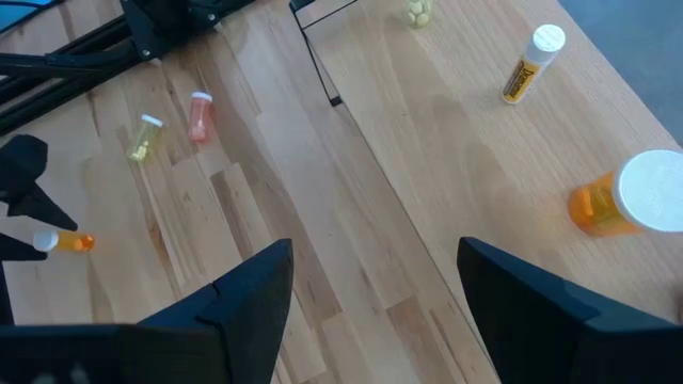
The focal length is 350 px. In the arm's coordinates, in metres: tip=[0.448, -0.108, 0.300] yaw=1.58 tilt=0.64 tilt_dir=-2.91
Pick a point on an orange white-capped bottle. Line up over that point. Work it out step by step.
Orange white-capped bottle: pixel (624, 201)
Spot straight below the gripper: (400, 276)
Offset right in the picture ~ 0.126 m
Offset up in the picture ~ 0.033 m
Picture right, in the arm's axes = (cos(yaw), sin(yaw)) = (cos(1.58), sin(1.58)) = (-0.009, 1.000)
Picture up, in the arm's axes = (-sin(yaw), cos(yaw)) = (-1.000, -0.009)
Move = offset right * picture right + offset up * picture up = 0.126 * (-0.009, 1.000) + 0.033 * (-1.000, -0.009) = (-0.034, 0.126) m
Goal = tip + move = (0.448, -0.108) + (-0.034, 0.126) = (0.414, 0.018) m
Length of the move = sqrt((-0.034)**2 + 0.126**2) = 0.131 m
Lined up to begin with (within 0.02 m)? 0.131 >= 0.02, so no
